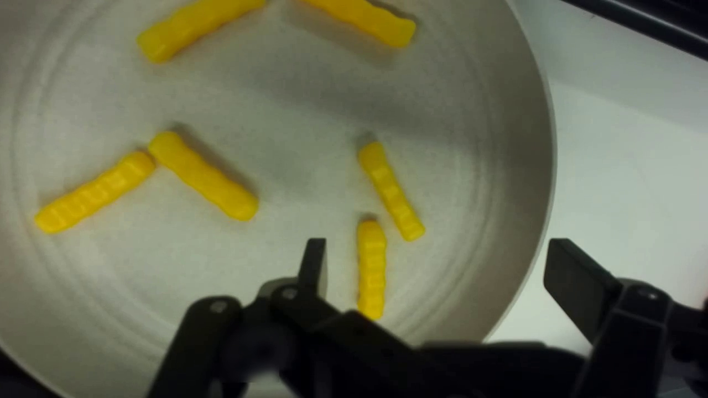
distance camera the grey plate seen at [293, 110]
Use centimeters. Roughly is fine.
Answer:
~18 centimeters
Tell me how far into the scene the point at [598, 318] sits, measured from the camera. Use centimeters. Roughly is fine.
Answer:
~13 centimeters
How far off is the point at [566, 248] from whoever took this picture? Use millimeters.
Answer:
~145 millimeters
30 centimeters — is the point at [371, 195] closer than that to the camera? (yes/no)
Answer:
yes
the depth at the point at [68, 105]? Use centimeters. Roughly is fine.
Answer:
~17 centimeters
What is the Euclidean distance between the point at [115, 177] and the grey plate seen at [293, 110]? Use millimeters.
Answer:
~81 millimeters
